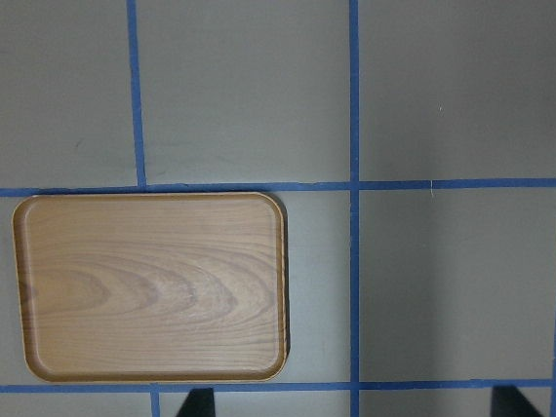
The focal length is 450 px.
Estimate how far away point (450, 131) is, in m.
0.505
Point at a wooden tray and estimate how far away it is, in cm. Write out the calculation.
Pixel: (151, 286)
Edges: (19, 290), (288, 286)
Apparent size = √((288 - 19)² + (290 - 286)²) = 269 px
Actual size ≈ 31.6 cm
Distance = focal length · actual size / apparent size = 450 · 31.6 / 269 = 52.9 cm
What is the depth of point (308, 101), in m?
0.502
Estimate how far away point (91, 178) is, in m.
0.514
